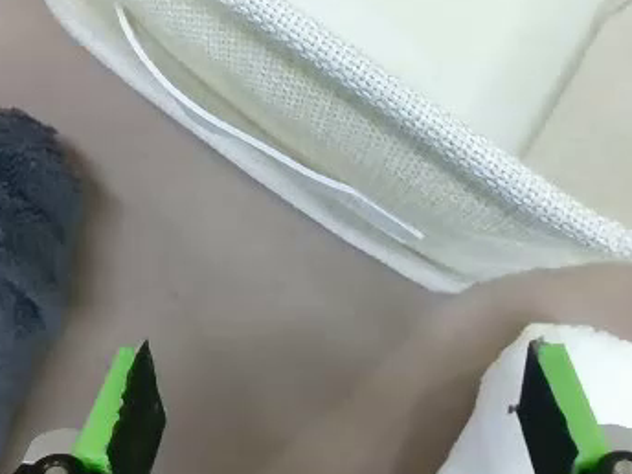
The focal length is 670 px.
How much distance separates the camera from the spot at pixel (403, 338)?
about 25.7 cm

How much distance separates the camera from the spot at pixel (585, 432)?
about 10.5 cm

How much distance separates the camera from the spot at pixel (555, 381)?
about 11.9 cm

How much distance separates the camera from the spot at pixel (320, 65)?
about 11.6 cm

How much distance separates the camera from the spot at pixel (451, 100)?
about 26.2 cm

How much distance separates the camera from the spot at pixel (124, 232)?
about 24.9 cm

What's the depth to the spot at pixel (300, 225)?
about 25.6 cm

